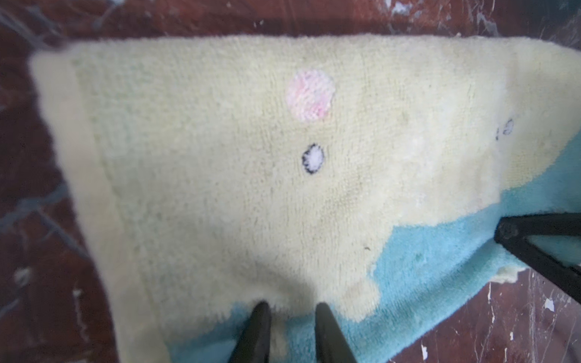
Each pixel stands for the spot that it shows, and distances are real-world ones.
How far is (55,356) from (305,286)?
0.256 feet

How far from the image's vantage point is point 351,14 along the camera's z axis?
10.7 centimetres

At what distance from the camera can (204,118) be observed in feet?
0.228

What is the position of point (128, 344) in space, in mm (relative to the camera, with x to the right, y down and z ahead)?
(-46, 43, 72)

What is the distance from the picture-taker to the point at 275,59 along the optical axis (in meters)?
0.075

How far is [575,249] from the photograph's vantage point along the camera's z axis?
0.450 ft

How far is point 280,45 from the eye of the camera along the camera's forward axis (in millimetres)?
76

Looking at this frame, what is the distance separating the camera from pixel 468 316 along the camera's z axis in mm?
178

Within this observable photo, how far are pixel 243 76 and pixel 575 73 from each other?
0.215 meters

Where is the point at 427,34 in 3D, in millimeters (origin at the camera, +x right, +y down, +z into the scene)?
(72, -72, 129)

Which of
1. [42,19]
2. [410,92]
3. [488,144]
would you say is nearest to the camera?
[42,19]

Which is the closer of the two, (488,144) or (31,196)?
(31,196)

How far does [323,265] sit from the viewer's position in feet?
0.319

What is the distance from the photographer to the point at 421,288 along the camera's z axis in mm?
129

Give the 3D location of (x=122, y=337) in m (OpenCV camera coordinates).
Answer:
(-0.047, 0.041, 0.071)

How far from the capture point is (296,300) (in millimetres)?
96

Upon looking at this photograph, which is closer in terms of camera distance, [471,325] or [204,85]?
[204,85]

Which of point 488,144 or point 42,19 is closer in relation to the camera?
point 42,19

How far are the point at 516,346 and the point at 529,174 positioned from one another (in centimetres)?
15.7

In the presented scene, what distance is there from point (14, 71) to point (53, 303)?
0.060 meters

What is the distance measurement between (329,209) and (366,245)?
2.6 centimetres

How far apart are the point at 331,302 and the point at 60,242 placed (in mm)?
92

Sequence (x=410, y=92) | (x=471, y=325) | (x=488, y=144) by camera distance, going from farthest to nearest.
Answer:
(x=471, y=325)
(x=488, y=144)
(x=410, y=92)
